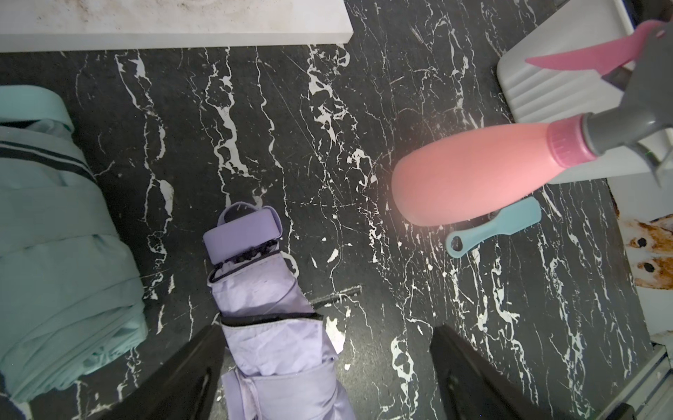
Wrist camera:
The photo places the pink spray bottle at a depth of 19.0 centimeters.
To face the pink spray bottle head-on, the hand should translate 11.1 centimeters to the right and 2.2 centimeters up.
